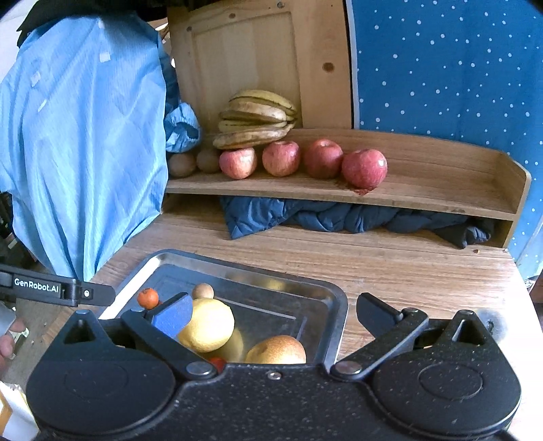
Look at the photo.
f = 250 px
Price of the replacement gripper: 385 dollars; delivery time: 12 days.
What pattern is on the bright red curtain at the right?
The curtain at the right is blue rather than red, and it has small white specks.

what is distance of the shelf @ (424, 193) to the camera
337 mm

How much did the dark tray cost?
Can't tell from the photo.

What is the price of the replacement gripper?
The replacement gripper costs 385 dollars.

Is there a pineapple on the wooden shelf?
No, there is no pineapple on the shelf.

